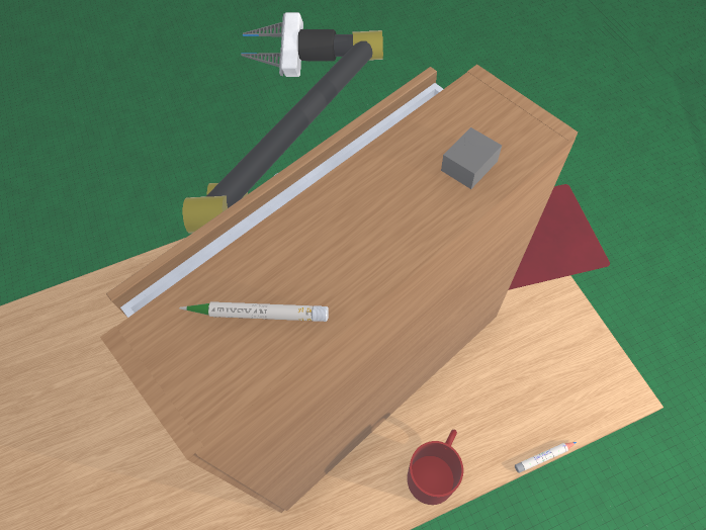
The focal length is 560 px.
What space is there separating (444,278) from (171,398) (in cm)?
31.8

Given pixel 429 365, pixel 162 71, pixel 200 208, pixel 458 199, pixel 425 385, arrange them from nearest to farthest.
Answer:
pixel 458 199
pixel 200 208
pixel 429 365
pixel 425 385
pixel 162 71

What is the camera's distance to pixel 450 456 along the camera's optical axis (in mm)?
875

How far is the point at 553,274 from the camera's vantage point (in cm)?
109.5

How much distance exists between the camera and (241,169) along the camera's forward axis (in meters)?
0.920

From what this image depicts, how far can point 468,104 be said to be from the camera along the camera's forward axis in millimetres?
654

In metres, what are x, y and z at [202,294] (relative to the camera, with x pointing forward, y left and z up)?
(0.549, 0.148, -0.030)

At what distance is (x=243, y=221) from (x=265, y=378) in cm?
20.7

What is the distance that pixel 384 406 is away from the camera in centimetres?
88.9

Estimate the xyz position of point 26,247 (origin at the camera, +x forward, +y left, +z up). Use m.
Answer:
(2.066, 1.210, 0.065)

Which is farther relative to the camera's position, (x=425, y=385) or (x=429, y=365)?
(x=425, y=385)

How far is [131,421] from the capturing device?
3.265 feet

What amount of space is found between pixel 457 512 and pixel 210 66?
2.057 metres

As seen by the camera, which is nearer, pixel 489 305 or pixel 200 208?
pixel 200 208

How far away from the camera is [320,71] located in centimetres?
244.0

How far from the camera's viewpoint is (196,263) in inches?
24.26

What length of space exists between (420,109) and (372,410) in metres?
0.449
